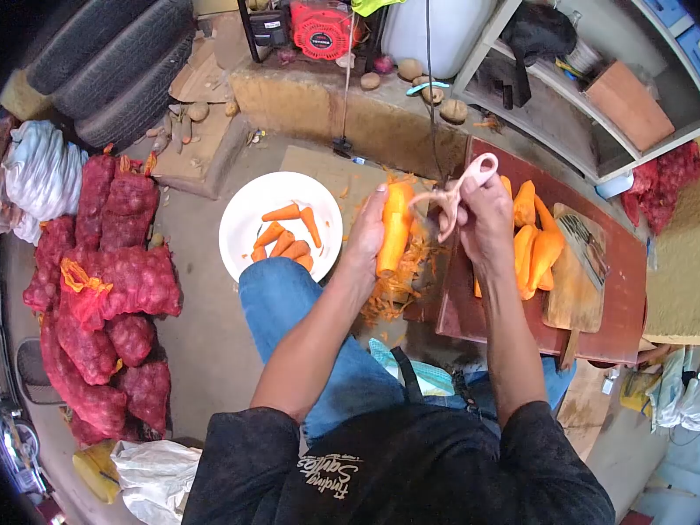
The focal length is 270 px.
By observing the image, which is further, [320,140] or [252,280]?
[320,140]

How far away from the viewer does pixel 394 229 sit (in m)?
0.362

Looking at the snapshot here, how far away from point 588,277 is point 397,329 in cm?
61.9

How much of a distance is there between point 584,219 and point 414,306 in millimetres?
610

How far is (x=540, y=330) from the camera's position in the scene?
0.462 metres

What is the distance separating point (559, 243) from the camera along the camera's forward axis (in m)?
0.412

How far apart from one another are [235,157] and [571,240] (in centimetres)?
110.5

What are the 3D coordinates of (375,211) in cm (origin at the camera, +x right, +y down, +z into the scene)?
(3.4, -7.0, 36.3)

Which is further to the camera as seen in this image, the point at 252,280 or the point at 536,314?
the point at 536,314

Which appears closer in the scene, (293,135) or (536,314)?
(536,314)

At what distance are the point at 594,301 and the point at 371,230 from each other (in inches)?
23.84

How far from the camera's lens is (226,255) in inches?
28.67

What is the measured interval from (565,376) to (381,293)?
61.1 centimetres

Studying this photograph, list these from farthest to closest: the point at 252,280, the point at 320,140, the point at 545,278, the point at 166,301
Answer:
1. the point at 320,140
2. the point at 166,301
3. the point at 545,278
4. the point at 252,280

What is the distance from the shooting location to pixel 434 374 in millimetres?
550

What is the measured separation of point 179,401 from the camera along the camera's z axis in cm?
79.2

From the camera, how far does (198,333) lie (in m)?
0.853

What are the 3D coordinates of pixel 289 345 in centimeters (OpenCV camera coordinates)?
(-8.2, 11.0, 34.0)

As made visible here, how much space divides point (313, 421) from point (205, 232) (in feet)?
2.633

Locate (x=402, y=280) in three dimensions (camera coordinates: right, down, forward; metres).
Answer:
(0.171, 0.059, 0.864)

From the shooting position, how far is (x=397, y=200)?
37.0cm

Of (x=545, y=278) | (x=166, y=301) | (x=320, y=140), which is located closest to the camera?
(x=545, y=278)

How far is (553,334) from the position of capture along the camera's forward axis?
45.8cm
